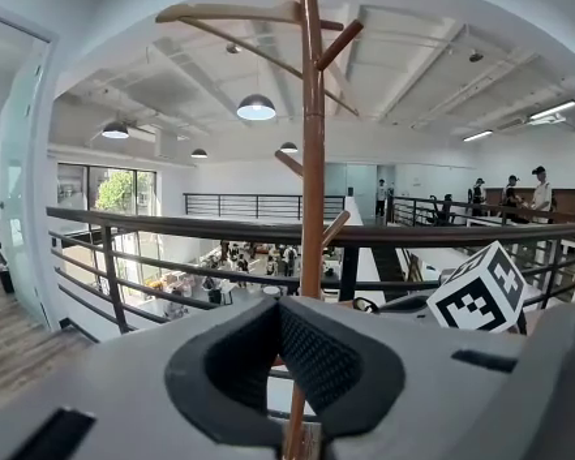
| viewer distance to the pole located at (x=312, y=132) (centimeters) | 26 |
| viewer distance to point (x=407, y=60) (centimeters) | 274 |
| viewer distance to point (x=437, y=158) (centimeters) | 516 |
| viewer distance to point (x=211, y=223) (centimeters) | 82 |
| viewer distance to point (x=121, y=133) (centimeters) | 278 |
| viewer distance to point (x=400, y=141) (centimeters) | 528 |
